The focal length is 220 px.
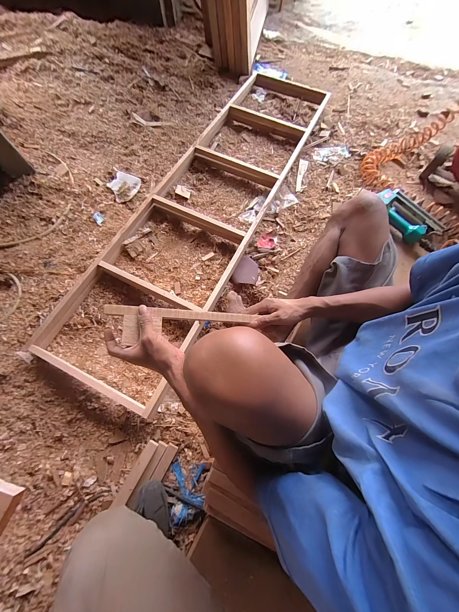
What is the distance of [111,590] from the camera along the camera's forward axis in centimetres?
32.9

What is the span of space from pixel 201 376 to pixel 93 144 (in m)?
1.108

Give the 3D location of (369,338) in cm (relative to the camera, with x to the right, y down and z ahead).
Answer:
(22.5, 5.2, 36.0)

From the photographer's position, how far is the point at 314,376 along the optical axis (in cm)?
34.8

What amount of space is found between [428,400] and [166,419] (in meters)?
0.568

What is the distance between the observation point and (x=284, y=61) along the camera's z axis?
1202 mm

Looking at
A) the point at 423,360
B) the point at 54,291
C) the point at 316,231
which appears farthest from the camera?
the point at 316,231

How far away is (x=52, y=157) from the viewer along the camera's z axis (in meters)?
0.824

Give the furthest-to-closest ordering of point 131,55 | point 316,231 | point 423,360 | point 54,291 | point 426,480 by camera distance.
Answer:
point 131,55, point 316,231, point 54,291, point 423,360, point 426,480

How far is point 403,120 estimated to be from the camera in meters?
1.056

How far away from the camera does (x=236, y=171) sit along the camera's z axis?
87.0 centimetres

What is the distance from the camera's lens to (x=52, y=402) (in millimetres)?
598

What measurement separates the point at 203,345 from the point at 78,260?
2.296 feet

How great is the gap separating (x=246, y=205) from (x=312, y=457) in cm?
79.9

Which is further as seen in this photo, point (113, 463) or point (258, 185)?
point (258, 185)

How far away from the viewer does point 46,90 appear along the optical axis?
0.967 m

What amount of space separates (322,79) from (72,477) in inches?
74.56

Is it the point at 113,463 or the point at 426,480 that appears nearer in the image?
the point at 426,480

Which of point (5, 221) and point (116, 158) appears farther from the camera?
point (116, 158)

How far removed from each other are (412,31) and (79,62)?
6.825 feet

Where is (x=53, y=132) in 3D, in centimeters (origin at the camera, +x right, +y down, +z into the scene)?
(-68.1, -67.2, 86.9)

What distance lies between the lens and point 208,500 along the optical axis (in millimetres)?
447

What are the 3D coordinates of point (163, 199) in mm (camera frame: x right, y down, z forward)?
(-224, -363, 766)
